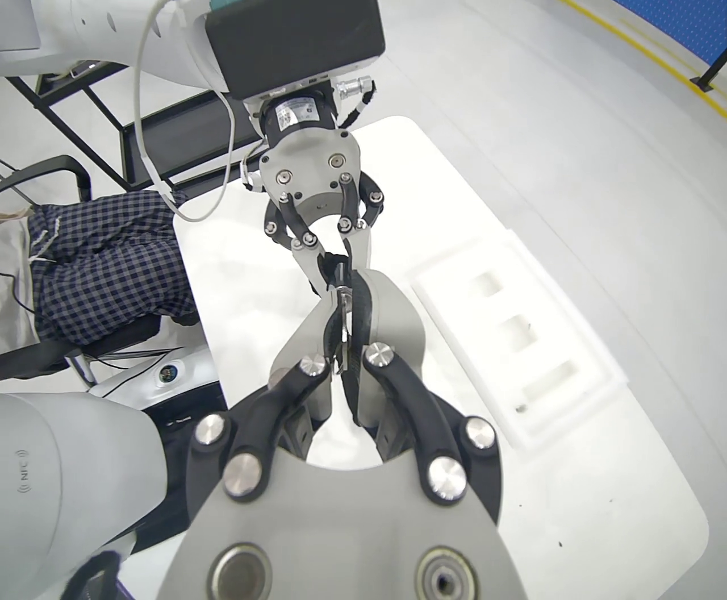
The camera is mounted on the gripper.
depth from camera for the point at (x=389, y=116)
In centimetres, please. The depth of the point at (x=389, y=116) is 149.3 cm.
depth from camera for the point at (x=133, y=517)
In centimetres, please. The depth of the point at (x=133, y=517) is 31.3 cm.
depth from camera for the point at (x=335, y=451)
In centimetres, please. The depth of the point at (x=335, y=451) is 41.2 cm.
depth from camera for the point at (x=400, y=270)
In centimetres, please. The depth of the point at (x=400, y=270) is 51.3 cm.
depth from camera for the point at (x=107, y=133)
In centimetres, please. The depth of the point at (x=107, y=133) is 157.1 cm.
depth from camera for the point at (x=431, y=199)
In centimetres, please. The depth of the point at (x=431, y=199) is 56.2 cm.
